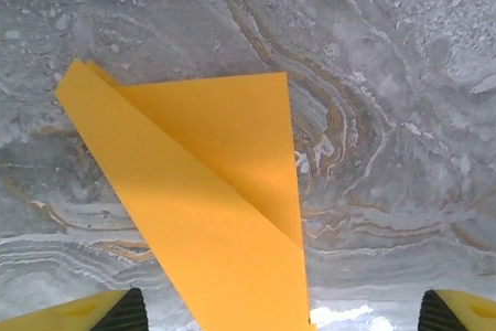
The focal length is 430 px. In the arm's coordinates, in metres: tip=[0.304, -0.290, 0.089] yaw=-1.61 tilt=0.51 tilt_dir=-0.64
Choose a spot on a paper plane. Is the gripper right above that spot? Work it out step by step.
Paper plane: at (216, 216)
Where the gripper would land: (227, 243)
Gap right in the picture ≈ -0.004 m
Gap up in the picture ≈ 0.010 m
Picture right, in the arm's axes = (cos(yaw), sin(yaw)) = (cos(-1.61), sin(-1.61)) = (-0.039, -0.999)
Picture up, in the arm's axes = (-sin(yaw), cos(yaw)) = (0.999, -0.039)
Move = gap right × picture right + gap up × picture up = -0.004 × (-0.039, -0.999) + 0.010 × (0.999, -0.039) = (0.010, 0.004) m
Target = tip + move = (0.304, -0.290) + (0.010, 0.004) = (0.314, -0.286) m
Distance to move = √(0.010² + 0.004²) = 0.011 m
Lined up (within 0.02 m)? 0.011 < 0.02, so yes
